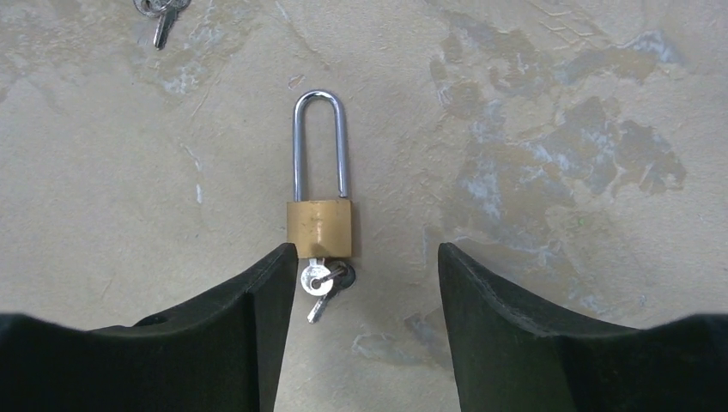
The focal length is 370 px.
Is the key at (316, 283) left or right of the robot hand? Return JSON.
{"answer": "left"}
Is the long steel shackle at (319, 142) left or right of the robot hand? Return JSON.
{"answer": "left"}
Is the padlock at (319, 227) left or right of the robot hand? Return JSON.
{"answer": "left"}
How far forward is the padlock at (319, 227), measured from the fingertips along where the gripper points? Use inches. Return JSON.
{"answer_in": 0.7}
